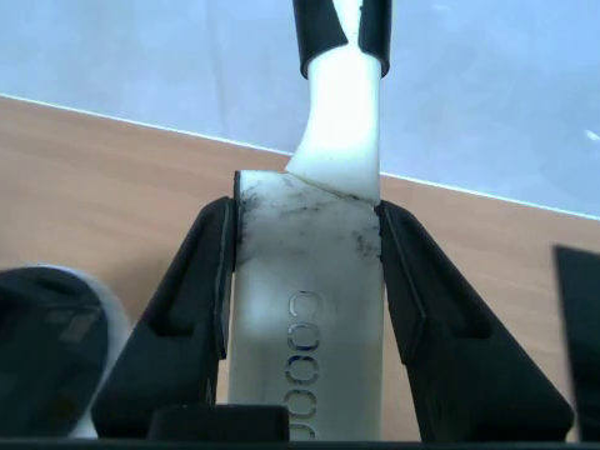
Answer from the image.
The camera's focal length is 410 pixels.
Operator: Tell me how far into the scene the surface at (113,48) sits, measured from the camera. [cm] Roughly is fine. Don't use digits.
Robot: Sixty-six centimetres.
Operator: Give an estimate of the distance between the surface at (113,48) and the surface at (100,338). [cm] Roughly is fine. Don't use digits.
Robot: Fifty-nine centimetres.
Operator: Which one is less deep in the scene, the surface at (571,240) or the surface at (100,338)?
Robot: The surface at (100,338).
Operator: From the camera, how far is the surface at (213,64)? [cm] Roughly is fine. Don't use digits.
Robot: Sixty-two centimetres.
